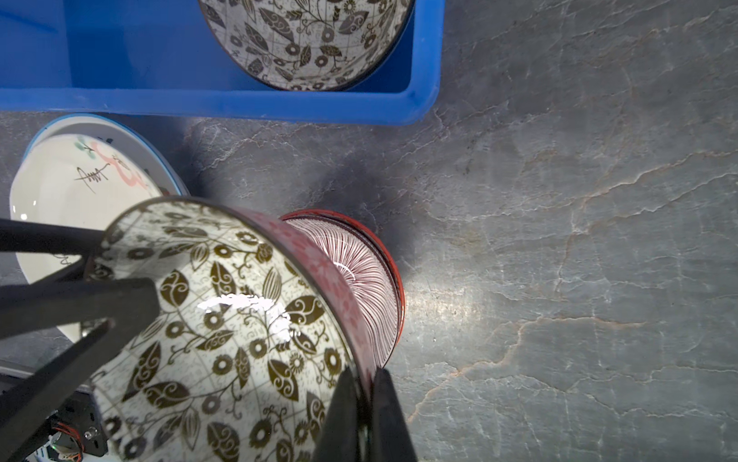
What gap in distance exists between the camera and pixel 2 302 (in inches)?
3.09

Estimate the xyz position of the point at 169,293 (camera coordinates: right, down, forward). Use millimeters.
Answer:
(-90, 26, 138)

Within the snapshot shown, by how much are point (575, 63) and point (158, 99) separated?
258mm

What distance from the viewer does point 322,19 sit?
19.6 centimetres

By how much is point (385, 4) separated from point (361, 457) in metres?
0.205

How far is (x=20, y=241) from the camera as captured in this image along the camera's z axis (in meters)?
0.112

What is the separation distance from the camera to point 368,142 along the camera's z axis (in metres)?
0.240

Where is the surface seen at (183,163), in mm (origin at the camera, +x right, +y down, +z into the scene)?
(-175, -60, 280)

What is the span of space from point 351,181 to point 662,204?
0.213 meters

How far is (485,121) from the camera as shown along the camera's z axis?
0.219m

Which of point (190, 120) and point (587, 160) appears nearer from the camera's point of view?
point (587, 160)

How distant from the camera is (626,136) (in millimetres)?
204

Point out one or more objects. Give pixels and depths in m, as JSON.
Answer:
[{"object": "blue bin", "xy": [203, 101], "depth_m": 0.157}, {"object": "leaf bowl", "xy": [223, 328], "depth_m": 0.151}, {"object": "striped bowl", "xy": [345, 257], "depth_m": 0.185}]

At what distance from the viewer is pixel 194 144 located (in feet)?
0.897

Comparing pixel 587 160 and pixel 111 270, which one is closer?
pixel 111 270

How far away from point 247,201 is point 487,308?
22.0 cm

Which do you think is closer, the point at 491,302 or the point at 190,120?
the point at 491,302

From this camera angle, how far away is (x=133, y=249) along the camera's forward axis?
0.117 meters
